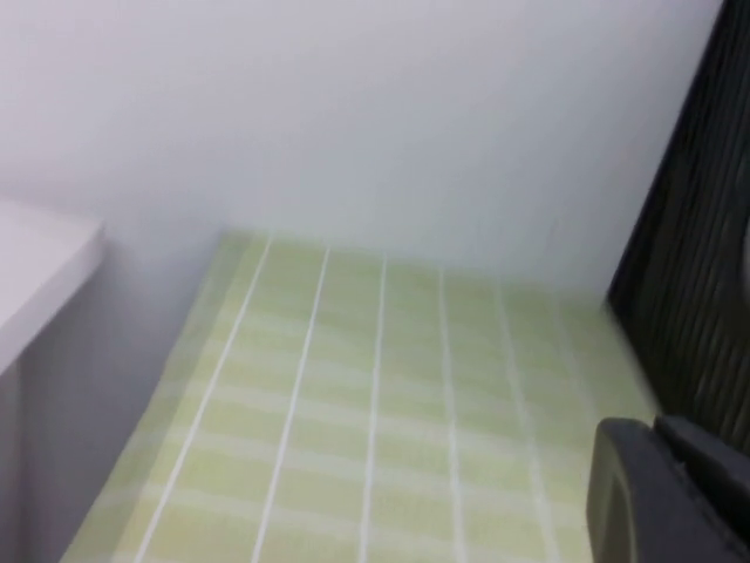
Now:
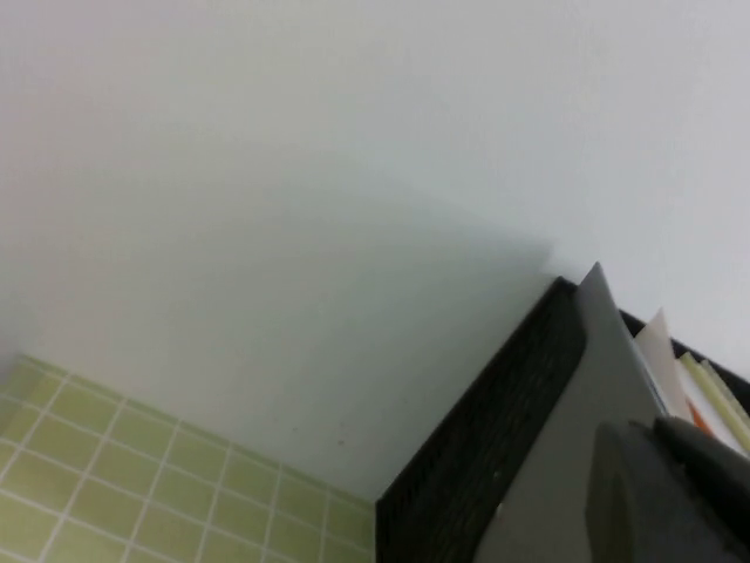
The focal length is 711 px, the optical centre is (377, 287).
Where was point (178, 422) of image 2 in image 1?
[384, 258]
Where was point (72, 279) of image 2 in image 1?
[251, 130]
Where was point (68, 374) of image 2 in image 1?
[271, 235]
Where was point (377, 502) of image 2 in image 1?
[606, 296]
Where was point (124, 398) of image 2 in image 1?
[328, 246]
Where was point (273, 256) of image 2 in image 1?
[434, 39]
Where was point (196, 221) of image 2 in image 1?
[350, 24]
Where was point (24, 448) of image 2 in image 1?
[255, 286]
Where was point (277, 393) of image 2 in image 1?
[472, 200]
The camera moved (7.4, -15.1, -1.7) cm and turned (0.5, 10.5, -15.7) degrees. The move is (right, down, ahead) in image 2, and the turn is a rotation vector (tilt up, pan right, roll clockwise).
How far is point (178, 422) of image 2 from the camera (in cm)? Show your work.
In image 1: (384, 258)
Lens distortion: small
Without the rotation = (384, 258) rotated by (-0.5, -10.5, 15.7) degrees = (261, 249)
Disparity in y = 249 - 422 = -173 px
Pixels from centre = 249 - 287 = -38 px
Depth = (focal length * move down - pixels from centre * move ahead) / disparity = (711 * (-15.1) - (-38) * (-1.7)) / (-173) = (-10736.1 - 64.6) / (-173) = -10800.7 / (-173) = 62.4 cm
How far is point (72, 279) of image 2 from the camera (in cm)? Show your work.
In image 1: (251, 130)
Lens distortion: small
Without the rotation = (251, 130) rotated by (-0.5, -10.5, 15.7) degrees = (162, 82)
Disparity in y = 82 - 279 = -197 px
Pixels from centre = 82 - 287 = -205 px
Depth = (focal length * move down - pixels from centre * move ahead) / disparity = (711 * (-15.1) - (-205) * (-1.7)) / (-197) = (-10736.1 - 348.5) / (-197) = -11084.6 / (-197) = 56.3 cm
